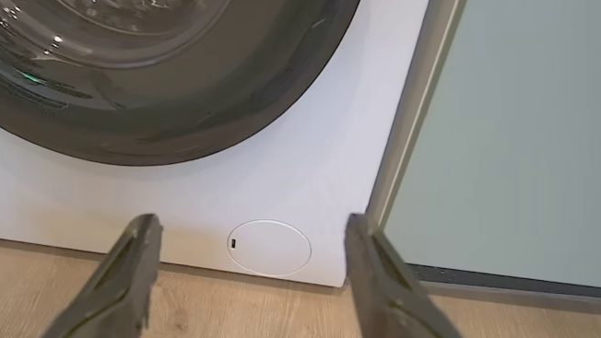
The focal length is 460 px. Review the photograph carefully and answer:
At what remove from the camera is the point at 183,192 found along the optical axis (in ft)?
1.803

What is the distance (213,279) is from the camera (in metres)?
0.661

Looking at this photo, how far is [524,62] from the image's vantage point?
45.9 cm

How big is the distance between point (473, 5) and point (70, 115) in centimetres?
40.9

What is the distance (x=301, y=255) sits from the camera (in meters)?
0.617

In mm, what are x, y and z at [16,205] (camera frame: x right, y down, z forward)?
(-389, 51, 580)

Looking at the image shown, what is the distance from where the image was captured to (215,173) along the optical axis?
528 mm

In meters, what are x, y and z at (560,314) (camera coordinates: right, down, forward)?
(0.382, 0.215, 0.718)

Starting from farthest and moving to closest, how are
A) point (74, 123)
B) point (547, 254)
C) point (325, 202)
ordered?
point (547, 254), point (325, 202), point (74, 123)

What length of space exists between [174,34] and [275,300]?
0.399 m

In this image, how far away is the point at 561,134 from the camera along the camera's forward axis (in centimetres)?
51.2

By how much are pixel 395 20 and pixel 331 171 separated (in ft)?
0.596

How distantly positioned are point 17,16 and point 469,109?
47.5cm

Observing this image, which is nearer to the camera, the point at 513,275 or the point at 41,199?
the point at 41,199

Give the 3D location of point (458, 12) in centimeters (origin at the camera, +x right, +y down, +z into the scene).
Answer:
(14.3, -14.4, 42.8)

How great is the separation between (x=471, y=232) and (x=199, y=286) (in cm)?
37.3

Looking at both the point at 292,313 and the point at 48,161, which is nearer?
the point at 48,161

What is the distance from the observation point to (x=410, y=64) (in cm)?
45.0

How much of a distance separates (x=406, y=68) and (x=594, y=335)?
522 millimetres

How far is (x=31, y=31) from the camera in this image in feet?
1.415

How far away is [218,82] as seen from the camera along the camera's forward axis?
0.427 meters

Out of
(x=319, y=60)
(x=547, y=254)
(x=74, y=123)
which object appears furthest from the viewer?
(x=547, y=254)

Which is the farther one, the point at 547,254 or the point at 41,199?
the point at 547,254
